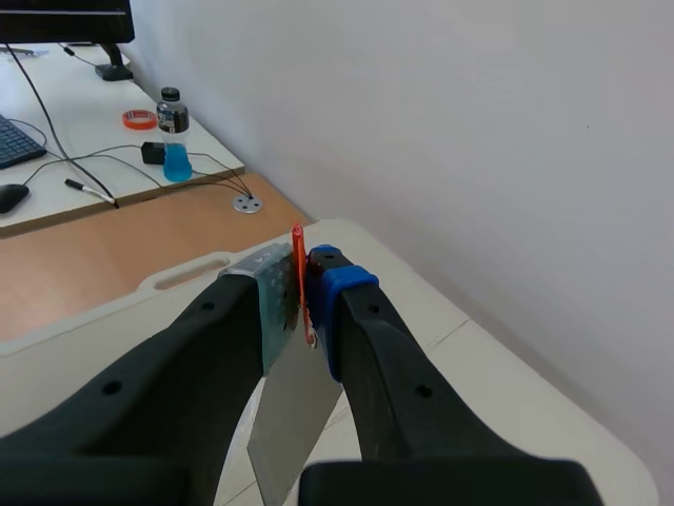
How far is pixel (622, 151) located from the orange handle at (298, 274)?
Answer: 0.518 m.
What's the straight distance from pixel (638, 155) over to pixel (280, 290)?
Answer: 0.528 m.
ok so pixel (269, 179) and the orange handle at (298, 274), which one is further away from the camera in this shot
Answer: Pixel (269, 179).
